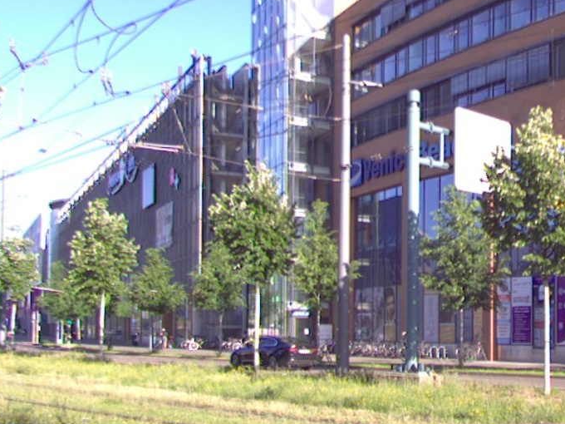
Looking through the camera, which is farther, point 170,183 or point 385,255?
point 170,183

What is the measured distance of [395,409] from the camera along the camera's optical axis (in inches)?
652

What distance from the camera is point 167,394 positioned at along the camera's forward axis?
71.0 feet

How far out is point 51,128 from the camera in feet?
62.9

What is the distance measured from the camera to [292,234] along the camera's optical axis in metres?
25.8

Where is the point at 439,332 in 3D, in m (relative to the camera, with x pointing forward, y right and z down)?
(46.64, 8.98, 6.64)

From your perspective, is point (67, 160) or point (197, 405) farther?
point (67, 160)

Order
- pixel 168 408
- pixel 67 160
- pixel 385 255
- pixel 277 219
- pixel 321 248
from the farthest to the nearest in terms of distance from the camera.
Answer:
pixel 385 255 → pixel 321 248 → pixel 277 219 → pixel 67 160 → pixel 168 408

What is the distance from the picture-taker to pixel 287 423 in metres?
14.0

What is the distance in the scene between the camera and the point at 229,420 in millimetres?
16068

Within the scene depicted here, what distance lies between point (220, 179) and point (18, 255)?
93.3 ft

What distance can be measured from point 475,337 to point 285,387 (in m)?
23.7

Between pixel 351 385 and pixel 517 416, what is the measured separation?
286 inches

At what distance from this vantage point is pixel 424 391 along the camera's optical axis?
63.9ft

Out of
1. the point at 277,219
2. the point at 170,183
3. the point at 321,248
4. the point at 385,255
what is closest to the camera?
the point at 277,219

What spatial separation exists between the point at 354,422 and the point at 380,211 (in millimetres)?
44452

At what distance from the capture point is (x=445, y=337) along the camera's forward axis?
1816 inches

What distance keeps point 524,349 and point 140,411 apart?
27.3 meters

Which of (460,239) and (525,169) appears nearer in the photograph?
(525,169)

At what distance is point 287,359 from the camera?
33.0 m

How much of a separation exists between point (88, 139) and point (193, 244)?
52828mm

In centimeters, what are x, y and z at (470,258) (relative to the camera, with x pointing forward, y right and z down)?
(3423, 788, 182)

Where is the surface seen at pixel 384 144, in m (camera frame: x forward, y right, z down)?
(53.21, 6.50, -4.19)
